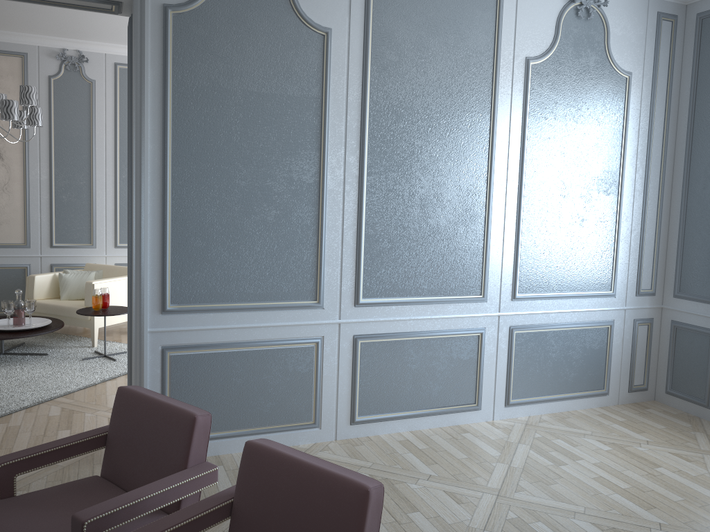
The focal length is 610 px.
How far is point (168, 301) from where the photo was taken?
2.95 metres

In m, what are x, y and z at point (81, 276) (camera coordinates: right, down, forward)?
(-2.50, 0.19, 5.63)

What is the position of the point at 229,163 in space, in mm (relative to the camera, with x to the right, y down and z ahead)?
(-611, -451, 3003)

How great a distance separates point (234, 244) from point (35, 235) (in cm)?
385

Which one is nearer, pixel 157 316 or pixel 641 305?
pixel 157 316

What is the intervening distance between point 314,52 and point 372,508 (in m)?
2.32

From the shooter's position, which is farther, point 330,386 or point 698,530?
point 330,386

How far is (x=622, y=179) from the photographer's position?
3.95 m

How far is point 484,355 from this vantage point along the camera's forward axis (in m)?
3.69

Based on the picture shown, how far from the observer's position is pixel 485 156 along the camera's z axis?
3.55 meters

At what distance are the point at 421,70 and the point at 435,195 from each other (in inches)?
27.0

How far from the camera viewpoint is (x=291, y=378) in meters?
3.23

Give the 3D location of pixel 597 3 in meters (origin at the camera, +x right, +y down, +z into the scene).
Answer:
(1.47, -1.52, 3.72)

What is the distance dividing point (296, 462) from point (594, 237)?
2921mm

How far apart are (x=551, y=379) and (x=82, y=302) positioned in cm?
400

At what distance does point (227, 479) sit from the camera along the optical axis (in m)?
2.87

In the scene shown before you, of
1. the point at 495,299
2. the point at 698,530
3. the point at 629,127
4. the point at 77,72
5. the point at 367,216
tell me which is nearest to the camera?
the point at 698,530

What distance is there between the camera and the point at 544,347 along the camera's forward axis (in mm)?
3854

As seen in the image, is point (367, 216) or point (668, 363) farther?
point (668, 363)

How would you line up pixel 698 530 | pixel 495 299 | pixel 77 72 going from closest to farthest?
1. pixel 698 530
2. pixel 495 299
3. pixel 77 72

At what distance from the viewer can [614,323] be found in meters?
4.06

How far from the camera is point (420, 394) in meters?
3.54

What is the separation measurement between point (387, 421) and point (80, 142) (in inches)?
172
